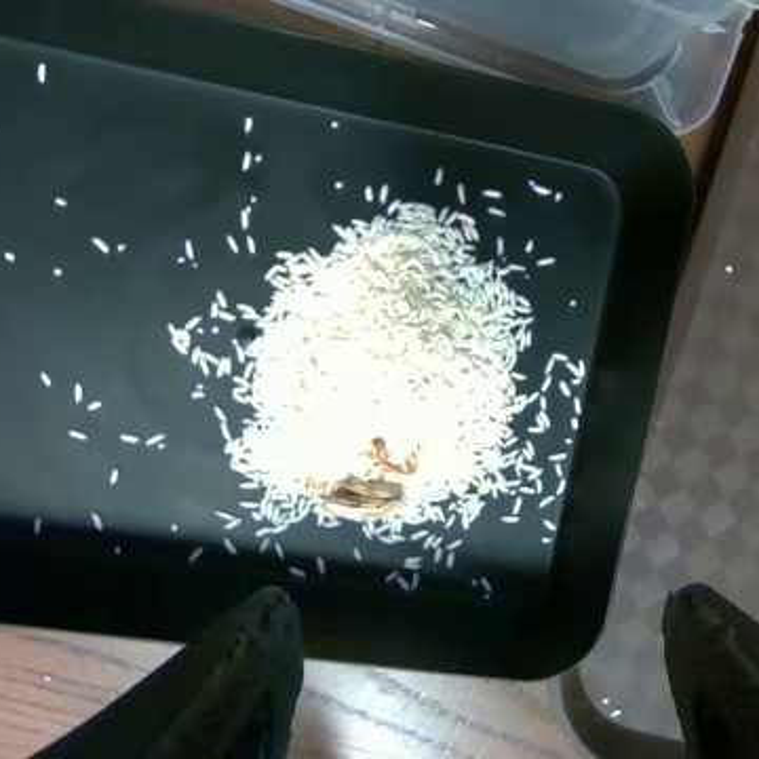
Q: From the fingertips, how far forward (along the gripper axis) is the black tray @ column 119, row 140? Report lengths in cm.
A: 16.4
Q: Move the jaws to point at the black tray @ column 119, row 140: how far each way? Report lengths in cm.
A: 11.8 to the left, 4.5 up
